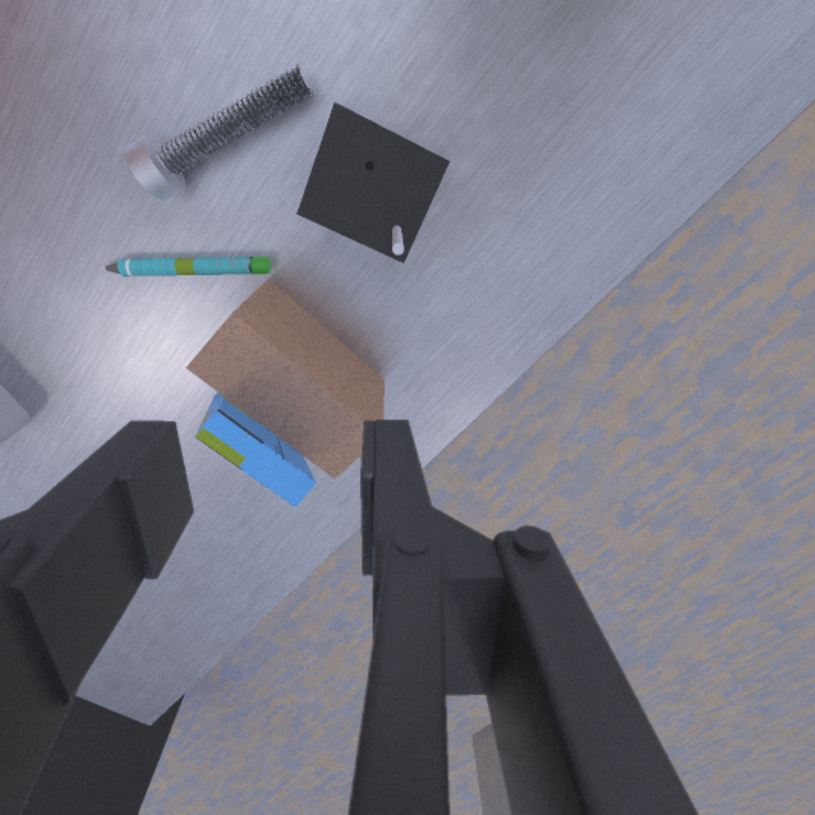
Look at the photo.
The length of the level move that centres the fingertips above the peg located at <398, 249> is 0.03 metres.
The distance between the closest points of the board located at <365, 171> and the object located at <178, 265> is 0.03 metres.
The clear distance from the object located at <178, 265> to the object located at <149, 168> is 0.03 metres.
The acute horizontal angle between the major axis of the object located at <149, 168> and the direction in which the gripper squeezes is 27°.
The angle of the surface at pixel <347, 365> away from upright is 0°.
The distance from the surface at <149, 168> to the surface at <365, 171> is 0.11 metres.
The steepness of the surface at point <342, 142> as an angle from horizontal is 0°.
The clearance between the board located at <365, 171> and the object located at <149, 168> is 0.01 metres.
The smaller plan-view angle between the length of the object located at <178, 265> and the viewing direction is 87°.
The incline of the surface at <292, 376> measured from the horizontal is 1°.
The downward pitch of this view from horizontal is 62°.
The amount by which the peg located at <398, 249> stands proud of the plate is 0.07 metres.
